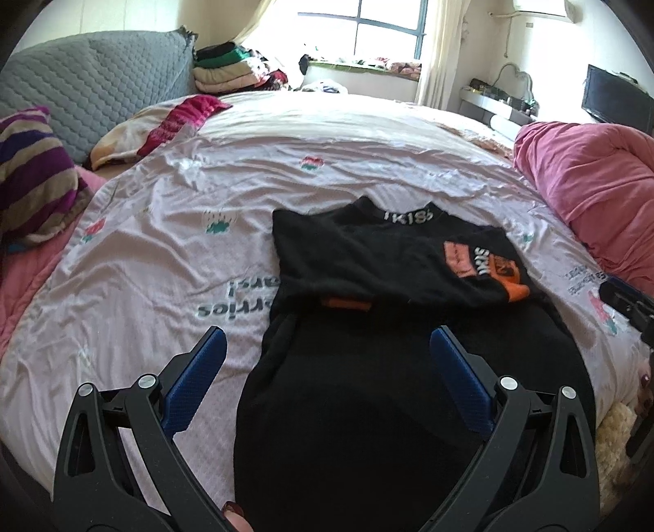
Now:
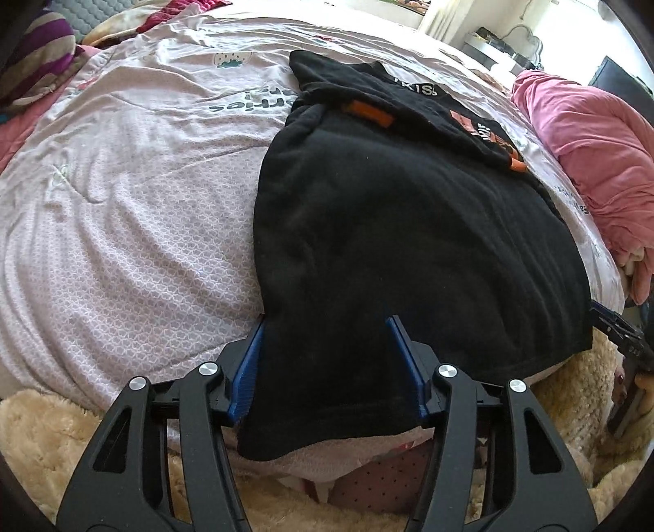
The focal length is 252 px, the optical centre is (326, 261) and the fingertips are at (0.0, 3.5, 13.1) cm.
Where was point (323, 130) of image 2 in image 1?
[294, 355]
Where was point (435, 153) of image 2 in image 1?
[415, 335]
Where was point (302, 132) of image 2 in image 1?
[270, 370]
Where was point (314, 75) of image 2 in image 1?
[292, 258]
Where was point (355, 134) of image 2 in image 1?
[325, 350]
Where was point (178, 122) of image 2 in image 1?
[174, 329]
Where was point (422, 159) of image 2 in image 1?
[396, 360]
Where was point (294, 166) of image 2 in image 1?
[262, 417]
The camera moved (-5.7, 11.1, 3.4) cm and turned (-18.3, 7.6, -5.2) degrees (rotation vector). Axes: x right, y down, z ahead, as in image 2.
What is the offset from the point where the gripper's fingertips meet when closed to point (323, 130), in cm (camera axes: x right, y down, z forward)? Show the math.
Same point in image 1: (294, 355)
Lens distortion: too large to triangulate
Depth: about 17.4 cm
Right of the camera: about -0.2 cm
Down from the camera: about -9.9 cm
Offset = (right, down, depth) - fingertips = (-0.2, -9.9, 17.4) - (0.0, 3.5, 13.1) = (-0.2, -13.4, 4.3) cm
Is that point where the fingertips would close? no
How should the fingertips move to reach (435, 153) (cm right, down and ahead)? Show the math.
Same point in image 1: (415, 335)
Lens distortion: too large to triangulate
Depth: about 21.9 cm
Right of the camera: about 10.9 cm
Down from the camera: about -10.8 cm
Offset = (right, down, depth) - fingertips = (10.9, -10.8, 21.9) - (0.0, 3.5, 13.1) = (10.9, -14.3, 8.8) cm
Is that point where the fingertips would close? no
